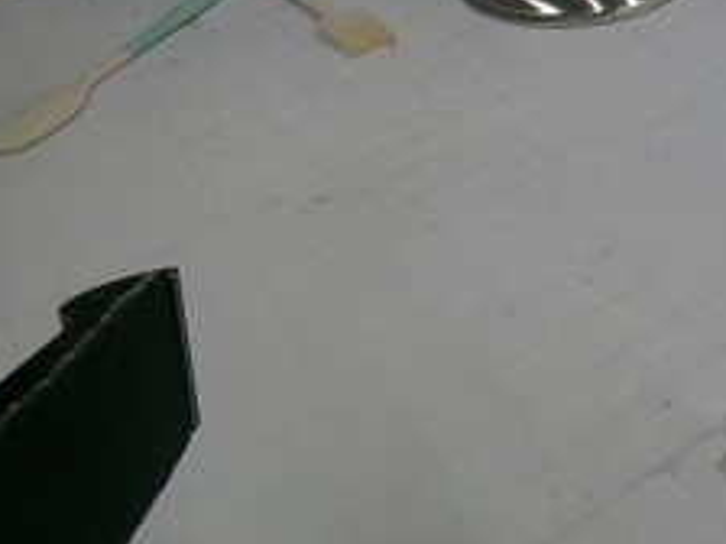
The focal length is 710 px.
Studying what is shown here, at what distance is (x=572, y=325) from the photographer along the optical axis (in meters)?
0.24

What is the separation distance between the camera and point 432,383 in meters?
0.24

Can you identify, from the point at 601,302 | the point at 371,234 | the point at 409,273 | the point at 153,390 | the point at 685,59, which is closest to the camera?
the point at 153,390

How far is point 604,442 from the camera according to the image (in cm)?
20.7

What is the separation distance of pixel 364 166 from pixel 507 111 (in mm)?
78

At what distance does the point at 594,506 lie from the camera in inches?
7.63

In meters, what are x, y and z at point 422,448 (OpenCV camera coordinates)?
(0.019, 0.055, 0.220)

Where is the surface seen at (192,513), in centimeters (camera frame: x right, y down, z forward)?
(-5.0, 7.3, 22.0)

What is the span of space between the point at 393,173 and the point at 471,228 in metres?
0.06

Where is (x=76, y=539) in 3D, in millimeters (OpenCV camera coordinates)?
(-26, 25, 70)

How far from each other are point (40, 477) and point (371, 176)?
0.27m

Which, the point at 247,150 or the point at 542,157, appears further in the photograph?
the point at 247,150

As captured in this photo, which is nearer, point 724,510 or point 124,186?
point 724,510

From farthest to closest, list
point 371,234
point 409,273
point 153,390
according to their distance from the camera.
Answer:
point 371,234
point 409,273
point 153,390

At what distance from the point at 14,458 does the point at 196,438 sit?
18.4cm

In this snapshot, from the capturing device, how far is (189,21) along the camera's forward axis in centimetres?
49.1

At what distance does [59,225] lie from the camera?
0.34m

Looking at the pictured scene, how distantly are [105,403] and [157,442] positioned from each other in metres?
0.01

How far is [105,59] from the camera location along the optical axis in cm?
46.7

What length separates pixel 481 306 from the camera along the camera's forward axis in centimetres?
25.7

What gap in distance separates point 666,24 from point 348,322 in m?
0.26

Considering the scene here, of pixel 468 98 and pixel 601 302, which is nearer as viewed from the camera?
pixel 601 302

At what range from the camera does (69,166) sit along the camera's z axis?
381 mm
